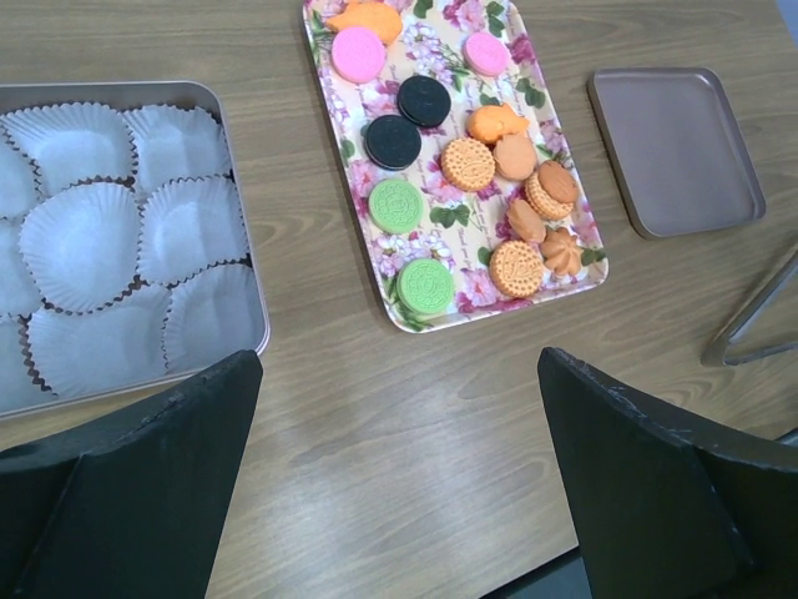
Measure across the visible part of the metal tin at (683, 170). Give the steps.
True span ≈ 18.6 cm
Edges: (650, 69), (704, 230)
Span in the image = √((704 − 650)² + (230 − 69)²) = 170 px
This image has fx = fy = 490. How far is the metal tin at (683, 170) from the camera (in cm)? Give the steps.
Distance = focal length × true span / span in the image = 490 × 18.6 / 170 = 53.6 cm
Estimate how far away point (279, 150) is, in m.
0.37
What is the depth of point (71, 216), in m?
0.29
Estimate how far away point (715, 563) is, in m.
0.07
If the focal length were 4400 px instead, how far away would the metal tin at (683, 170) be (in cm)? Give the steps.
Distance = focal length × true span / span in the image = 4400 × 18.6 / 170 = 481.4 cm
